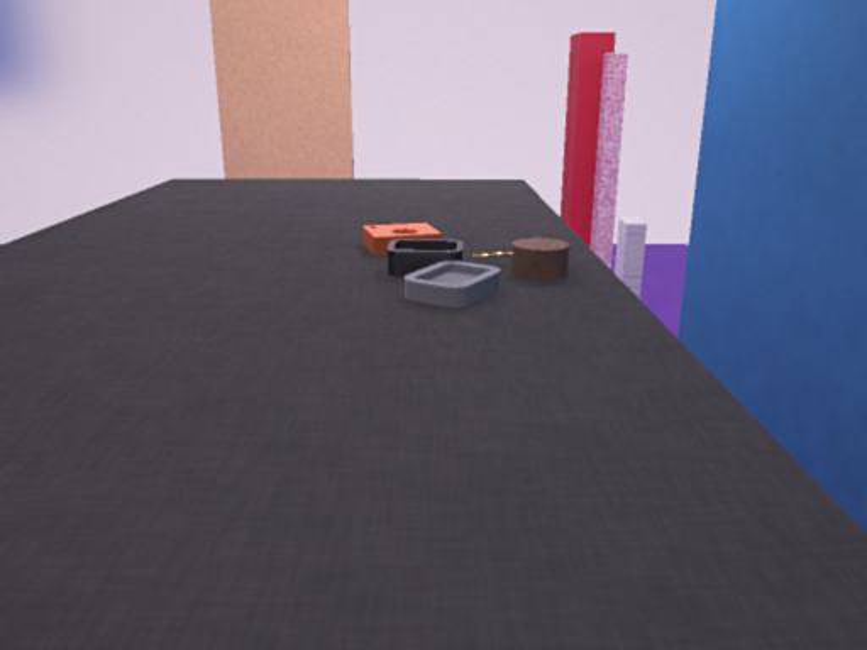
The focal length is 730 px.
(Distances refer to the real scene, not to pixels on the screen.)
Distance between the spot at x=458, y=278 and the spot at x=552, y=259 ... 3.7in
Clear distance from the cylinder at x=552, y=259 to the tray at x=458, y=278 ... 1.5in
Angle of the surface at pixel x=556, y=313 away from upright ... 90°
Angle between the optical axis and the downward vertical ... 72°
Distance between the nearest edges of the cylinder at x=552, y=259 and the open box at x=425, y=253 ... 1.9in
